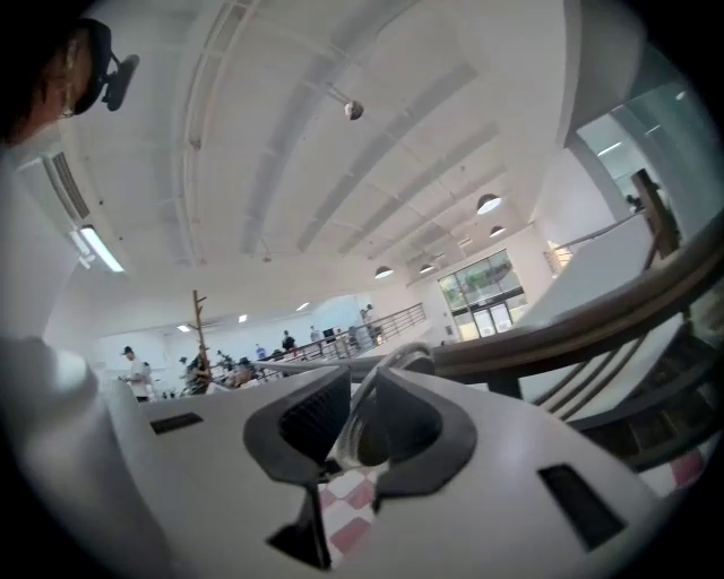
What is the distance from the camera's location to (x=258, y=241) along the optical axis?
11.827ft

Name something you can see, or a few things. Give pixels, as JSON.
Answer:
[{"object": "lid", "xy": [359, 417]}]

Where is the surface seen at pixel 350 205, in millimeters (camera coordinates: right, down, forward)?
(-293, -1865, 3742)

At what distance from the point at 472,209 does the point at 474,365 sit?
6167 mm

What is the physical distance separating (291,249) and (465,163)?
4.929 metres

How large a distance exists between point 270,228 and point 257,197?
97.1cm

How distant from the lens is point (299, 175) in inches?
100.34

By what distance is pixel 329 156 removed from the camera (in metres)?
2.429

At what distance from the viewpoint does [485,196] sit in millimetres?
2526

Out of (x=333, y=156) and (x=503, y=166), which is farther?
(x=503, y=166)

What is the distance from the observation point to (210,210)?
2227 millimetres

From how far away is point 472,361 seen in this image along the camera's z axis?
0.870 feet

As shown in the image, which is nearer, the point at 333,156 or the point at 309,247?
the point at 333,156

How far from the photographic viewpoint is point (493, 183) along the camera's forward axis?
3.614m

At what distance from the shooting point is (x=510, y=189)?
3.853 m

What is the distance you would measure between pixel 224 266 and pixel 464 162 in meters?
6.117

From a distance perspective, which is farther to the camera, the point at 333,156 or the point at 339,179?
the point at 339,179

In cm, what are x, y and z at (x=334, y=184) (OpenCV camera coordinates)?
(-56.6, -200.0, 308.1)
